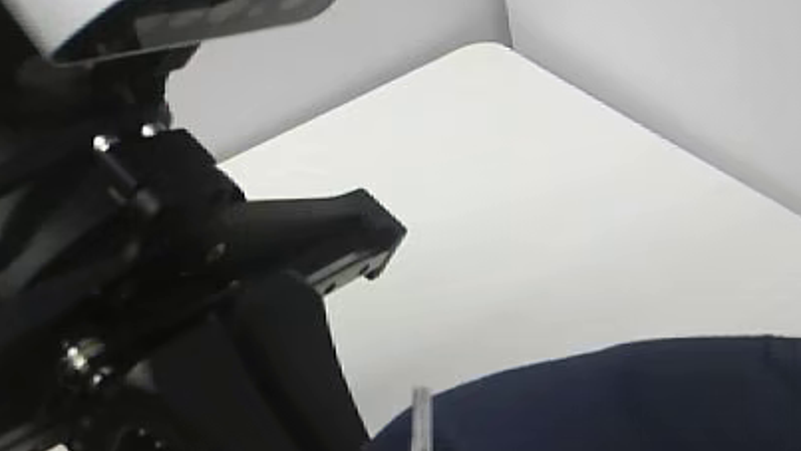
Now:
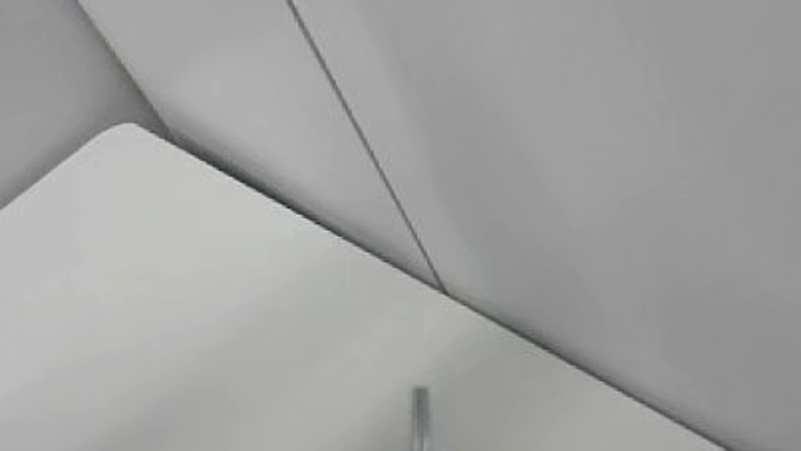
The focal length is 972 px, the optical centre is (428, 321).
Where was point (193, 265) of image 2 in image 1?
[593, 184]
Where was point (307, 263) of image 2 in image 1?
[720, 207]
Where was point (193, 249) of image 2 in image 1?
[590, 170]
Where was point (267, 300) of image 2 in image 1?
[681, 230]
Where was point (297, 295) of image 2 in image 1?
[714, 232]
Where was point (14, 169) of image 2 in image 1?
[386, 59]
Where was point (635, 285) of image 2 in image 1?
out of view
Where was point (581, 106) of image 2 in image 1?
out of view
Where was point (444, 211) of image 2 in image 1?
out of view
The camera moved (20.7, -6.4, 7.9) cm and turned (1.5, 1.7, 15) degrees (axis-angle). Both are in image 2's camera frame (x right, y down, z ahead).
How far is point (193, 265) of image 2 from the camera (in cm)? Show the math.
Match in image 1: (593, 184)
Lens distortion: small
Without the rotation = (593, 184) rotated by (-1.5, -1.7, -15) degrees = (526, 176)
Parallax in x = 526 - 193 = 333 px
Pixels from centre = 526 - 428 = 98 px
Depth = (focal length * move right - pixels from centre * move ahead) / parallax = (972 * 20.7 - 98 * 7.9) / 333 = (20120.4 - 774.2) / 333 = 19346.2 / 333 = 58.1 cm
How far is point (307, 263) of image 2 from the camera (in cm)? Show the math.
Match in image 1: (720, 207)
Lens distortion: small
Without the rotation = (720, 207) rotated by (-1.5, -1.7, -15) degrees = (653, 166)
Parallax in x = 653 - 307 = 346 px
Pixels from centre = 653 - 428 = 225 px
Depth = (focal length * move right - pixels from centre * move ahead) / parallax = (972 * 20.7 - 225 * 7.9) / 346 = (20120.4 - 1777.5) / 346 = 18342.9 / 346 = 53.0 cm
